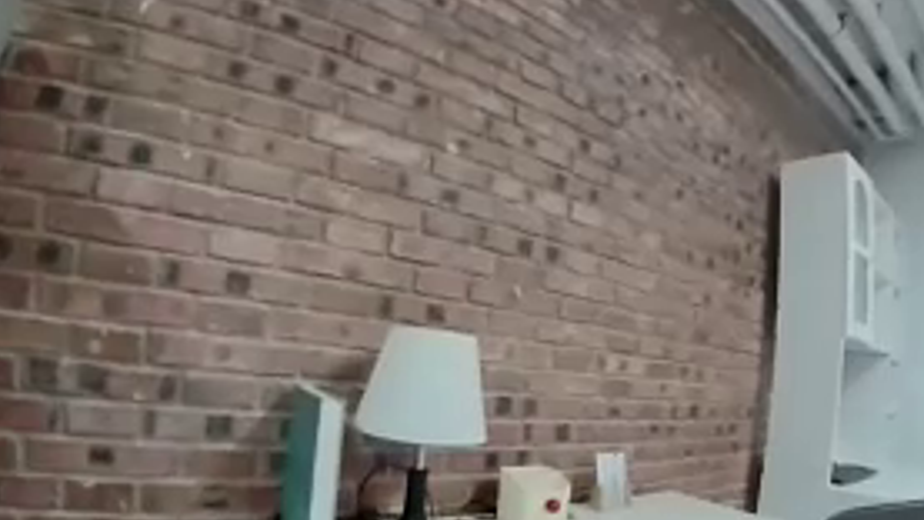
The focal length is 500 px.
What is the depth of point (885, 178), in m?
2.427
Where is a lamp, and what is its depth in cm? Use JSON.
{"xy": [421, 401], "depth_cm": 70.7}
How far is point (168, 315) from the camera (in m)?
0.662
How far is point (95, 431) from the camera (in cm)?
59.7
